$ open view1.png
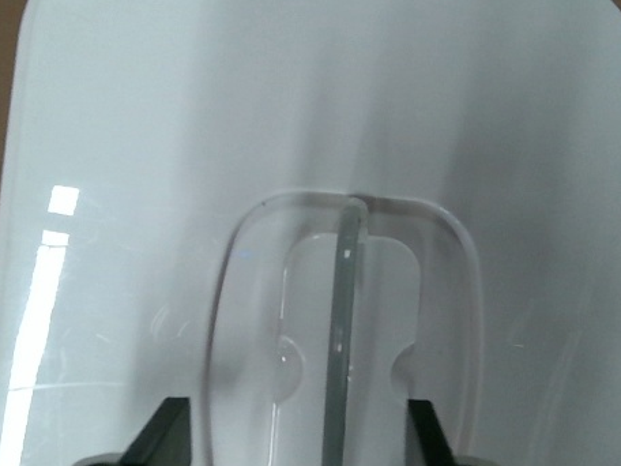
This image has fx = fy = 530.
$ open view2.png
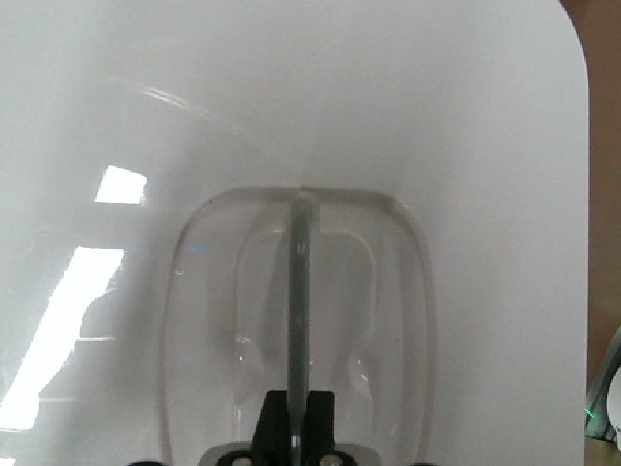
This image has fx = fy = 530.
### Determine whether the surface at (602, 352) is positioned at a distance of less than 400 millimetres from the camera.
No.

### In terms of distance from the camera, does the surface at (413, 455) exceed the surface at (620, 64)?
No.

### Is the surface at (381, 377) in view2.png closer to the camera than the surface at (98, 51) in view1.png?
No.

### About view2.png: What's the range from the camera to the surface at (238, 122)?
196 millimetres.

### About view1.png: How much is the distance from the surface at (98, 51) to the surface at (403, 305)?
142 millimetres.

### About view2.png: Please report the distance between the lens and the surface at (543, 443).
205 millimetres.

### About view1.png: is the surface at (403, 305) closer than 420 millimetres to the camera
Yes.

